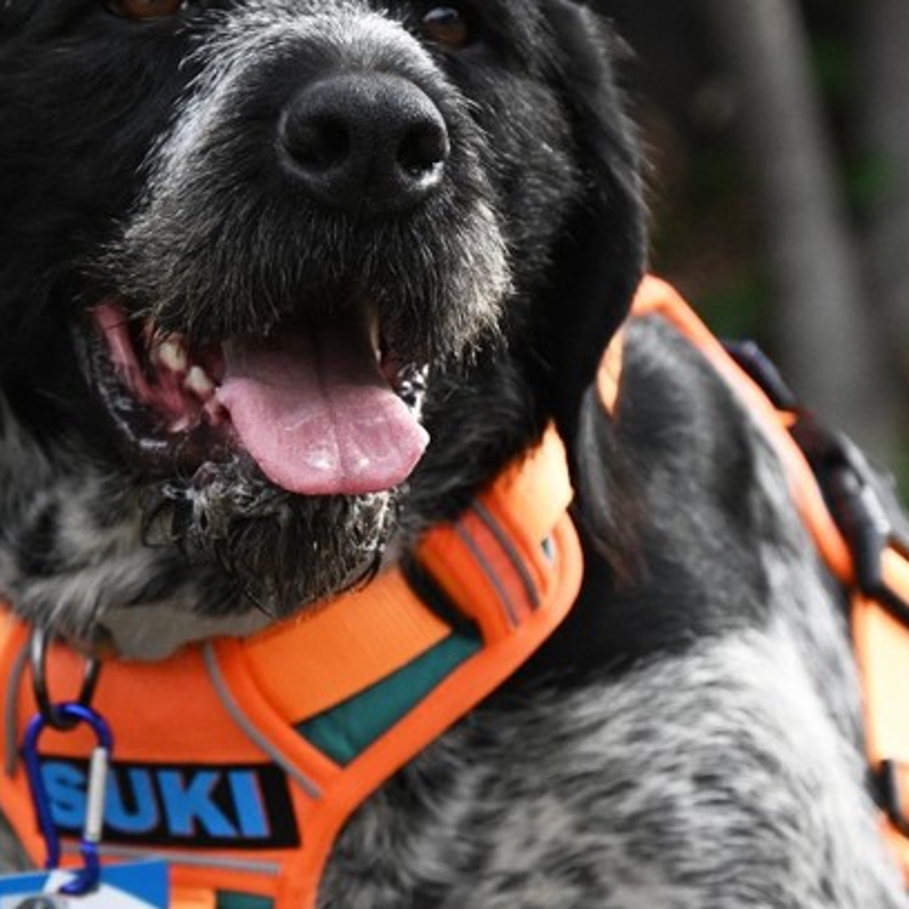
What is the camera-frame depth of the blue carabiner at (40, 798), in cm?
227.7
